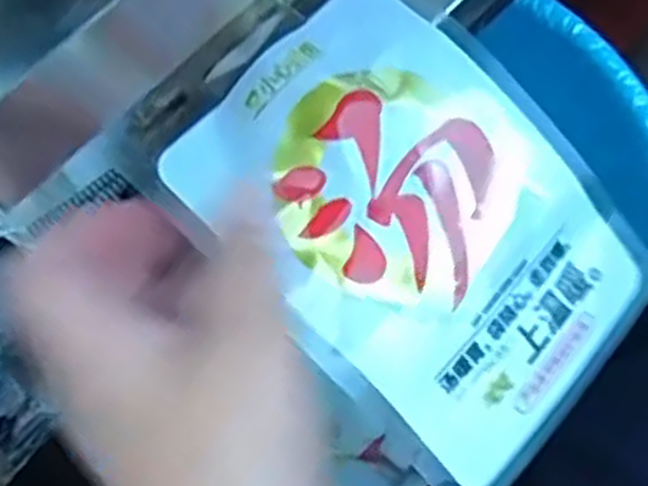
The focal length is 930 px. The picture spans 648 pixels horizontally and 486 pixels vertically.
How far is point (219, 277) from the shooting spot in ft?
0.987

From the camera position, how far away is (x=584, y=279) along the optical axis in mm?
341

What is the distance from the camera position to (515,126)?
0.341 m

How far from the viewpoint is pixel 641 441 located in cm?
37.9

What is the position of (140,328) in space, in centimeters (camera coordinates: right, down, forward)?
(-5.6, 2.6, 28.9)

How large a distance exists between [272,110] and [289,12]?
0.038 m

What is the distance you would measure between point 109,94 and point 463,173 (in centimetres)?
12.9

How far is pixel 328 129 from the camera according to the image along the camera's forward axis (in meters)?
0.321

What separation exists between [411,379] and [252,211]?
0.079m

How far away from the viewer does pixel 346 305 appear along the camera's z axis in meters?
0.312

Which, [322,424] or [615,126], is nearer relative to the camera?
[322,424]

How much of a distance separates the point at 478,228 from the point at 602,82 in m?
0.262

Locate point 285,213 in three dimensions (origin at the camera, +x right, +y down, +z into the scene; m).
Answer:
(-0.013, -0.010, 0.322)

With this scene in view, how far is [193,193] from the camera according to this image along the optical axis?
12.70 inches

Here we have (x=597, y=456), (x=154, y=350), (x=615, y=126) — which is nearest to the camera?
(x=154, y=350)

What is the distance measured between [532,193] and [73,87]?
0.168 m

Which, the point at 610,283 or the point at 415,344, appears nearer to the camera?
the point at 415,344

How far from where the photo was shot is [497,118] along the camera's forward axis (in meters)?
0.339

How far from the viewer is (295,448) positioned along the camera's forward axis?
11.33 inches

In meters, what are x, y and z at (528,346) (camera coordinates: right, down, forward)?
(0.072, 0.036, 0.326)

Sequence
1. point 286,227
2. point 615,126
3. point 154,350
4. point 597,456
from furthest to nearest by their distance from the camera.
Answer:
point 615,126, point 597,456, point 286,227, point 154,350

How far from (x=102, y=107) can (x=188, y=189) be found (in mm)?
46
